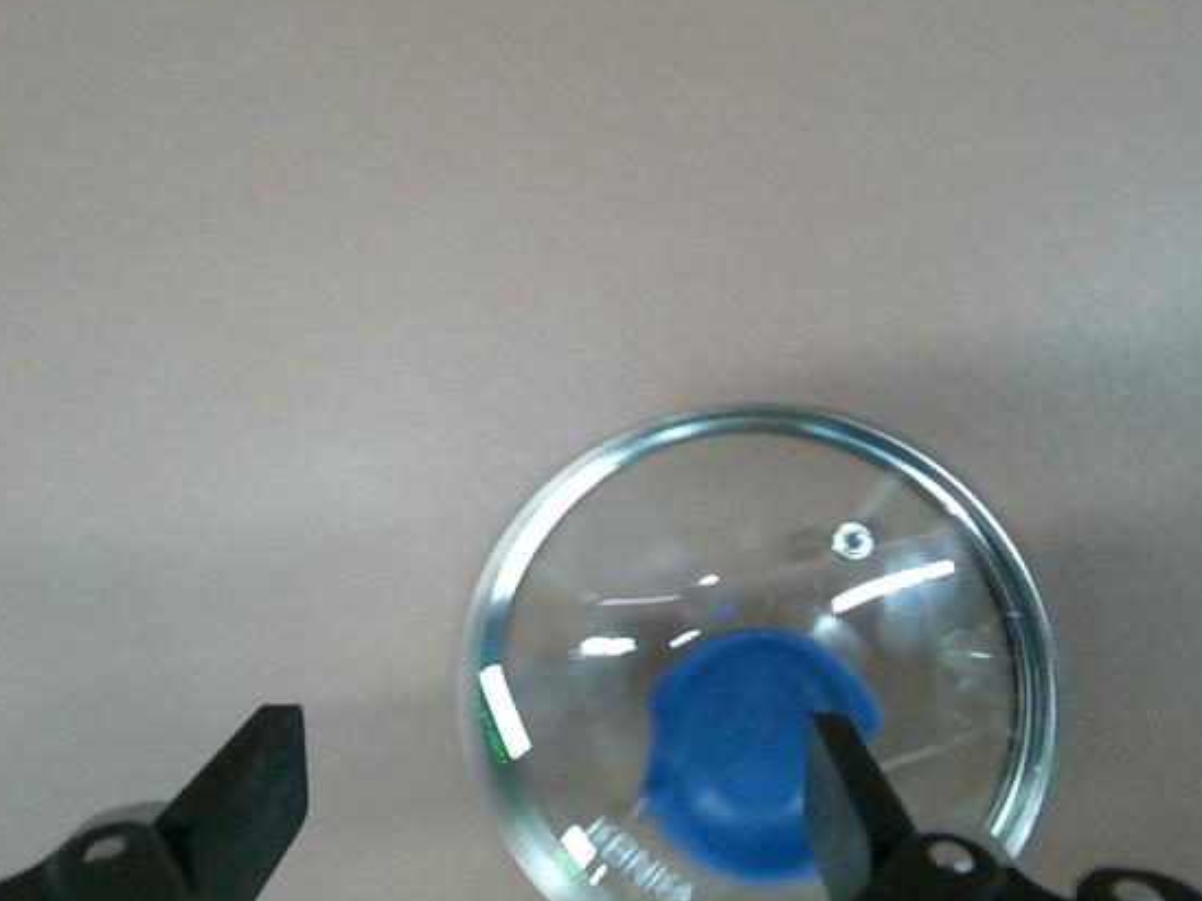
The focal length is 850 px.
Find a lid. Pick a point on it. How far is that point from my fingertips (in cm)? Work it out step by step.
Where the fingertips would meet: at (556, 760), depth: about 16.4 cm
Lid: at (731, 573), depth: about 25.2 cm
Forward = object depth - fingertip depth = 25.2 - 16.4 = 8.8 cm
Right of the fingertips: about 4.6 cm
Down from the fingertips: about -2.3 cm
Total distance = sqrt(forward^2 + right^2 + down^2) = sqrt(8.8^2 + 4.6^2 + (-2.3)^2) = 10.2 cm
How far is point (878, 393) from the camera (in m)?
0.250
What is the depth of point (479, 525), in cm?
26.2
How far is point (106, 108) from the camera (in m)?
0.278
